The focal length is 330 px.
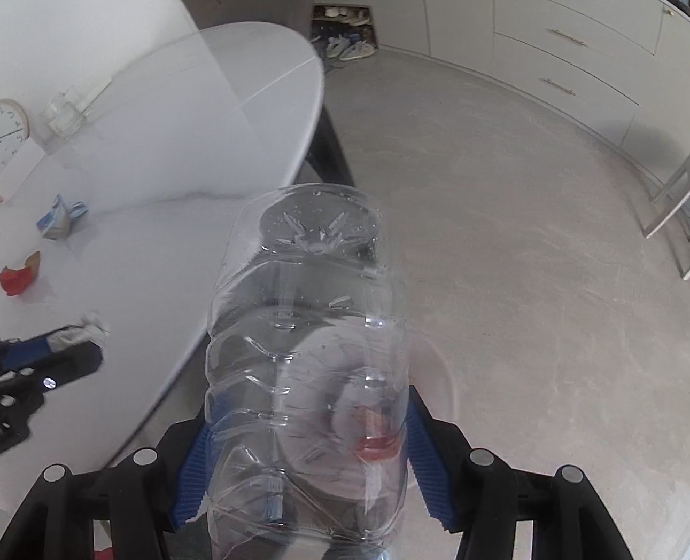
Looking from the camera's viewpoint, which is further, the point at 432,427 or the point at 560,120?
the point at 560,120

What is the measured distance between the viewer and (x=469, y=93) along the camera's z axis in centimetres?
146.9

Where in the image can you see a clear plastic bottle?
[308,386]

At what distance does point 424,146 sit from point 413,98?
0.400 metres

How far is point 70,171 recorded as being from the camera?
46.6cm

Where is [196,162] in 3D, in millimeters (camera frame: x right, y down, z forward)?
(-173, -145, 349)

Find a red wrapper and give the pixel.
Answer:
(17, 280)

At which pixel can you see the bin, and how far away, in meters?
[436,381], 0.442 meters

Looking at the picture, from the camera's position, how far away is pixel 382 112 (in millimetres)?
1479

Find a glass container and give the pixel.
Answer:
[62,114]

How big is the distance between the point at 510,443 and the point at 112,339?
976 mm

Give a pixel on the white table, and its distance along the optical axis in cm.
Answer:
(185, 135), 38.7 cm

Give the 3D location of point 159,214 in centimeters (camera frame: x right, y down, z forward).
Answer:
(-20.3, -7.8, 32.1)

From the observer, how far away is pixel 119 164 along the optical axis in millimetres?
405

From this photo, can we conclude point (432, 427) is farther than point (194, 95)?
No

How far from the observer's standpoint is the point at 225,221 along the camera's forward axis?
293 millimetres

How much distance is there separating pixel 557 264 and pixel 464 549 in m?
1.210

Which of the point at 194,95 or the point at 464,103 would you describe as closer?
the point at 194,95

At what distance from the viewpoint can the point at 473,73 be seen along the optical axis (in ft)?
4.989

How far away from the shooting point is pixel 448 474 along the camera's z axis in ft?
0.228

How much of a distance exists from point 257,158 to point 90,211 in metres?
0.281

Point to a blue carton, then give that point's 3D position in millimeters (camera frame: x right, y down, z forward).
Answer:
(57,221), at (-404, -98, 333)

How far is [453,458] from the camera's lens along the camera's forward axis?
0.075 m
